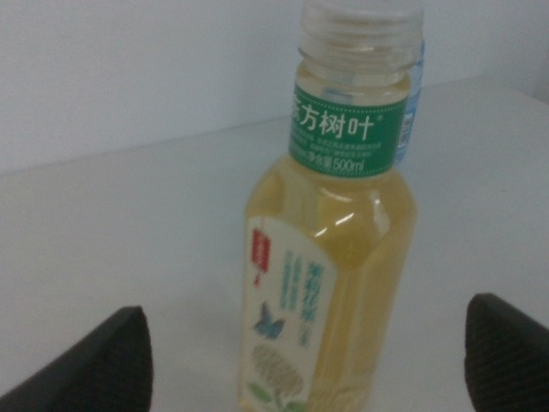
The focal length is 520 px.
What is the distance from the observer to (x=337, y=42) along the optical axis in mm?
166

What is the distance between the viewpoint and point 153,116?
508mm

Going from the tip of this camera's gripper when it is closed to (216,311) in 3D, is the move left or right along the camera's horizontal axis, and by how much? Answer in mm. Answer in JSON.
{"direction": "left", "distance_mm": 45}

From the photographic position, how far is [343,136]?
7.03 inches

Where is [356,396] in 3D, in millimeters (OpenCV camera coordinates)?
(43, 101, 274)

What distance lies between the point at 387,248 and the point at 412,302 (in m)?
0.15

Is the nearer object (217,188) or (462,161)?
(217,188)

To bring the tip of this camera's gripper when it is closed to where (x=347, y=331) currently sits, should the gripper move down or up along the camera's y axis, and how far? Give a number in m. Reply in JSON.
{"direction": "down", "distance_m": 0.022}

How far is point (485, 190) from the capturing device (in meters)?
0.47

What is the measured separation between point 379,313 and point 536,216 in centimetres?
27.0

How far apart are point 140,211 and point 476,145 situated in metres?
0.36

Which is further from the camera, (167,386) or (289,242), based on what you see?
(167,386)

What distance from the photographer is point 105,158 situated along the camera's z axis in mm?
492

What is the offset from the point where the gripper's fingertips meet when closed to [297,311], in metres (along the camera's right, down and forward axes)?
(0.001, 0.013, 0.094)

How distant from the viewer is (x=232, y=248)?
0.39m

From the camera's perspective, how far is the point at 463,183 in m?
0.49

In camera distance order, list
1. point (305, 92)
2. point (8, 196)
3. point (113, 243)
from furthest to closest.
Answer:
point (8, 196)
point (113, 243)
point (305, 92)

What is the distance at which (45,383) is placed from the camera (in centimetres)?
8.5

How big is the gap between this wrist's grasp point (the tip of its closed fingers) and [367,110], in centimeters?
8.6

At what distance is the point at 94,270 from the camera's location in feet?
1.18

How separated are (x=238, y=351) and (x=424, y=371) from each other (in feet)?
0.36

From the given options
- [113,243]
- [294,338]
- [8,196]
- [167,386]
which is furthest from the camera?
[8,196]

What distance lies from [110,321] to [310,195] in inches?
3.90

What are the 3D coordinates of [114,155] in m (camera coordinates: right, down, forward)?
(-0.151, -0.048, 0.499)

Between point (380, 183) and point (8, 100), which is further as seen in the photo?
point (8, 100)

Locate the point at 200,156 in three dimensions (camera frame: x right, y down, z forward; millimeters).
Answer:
(-72, -48, 507)

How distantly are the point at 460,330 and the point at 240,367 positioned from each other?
150 mm
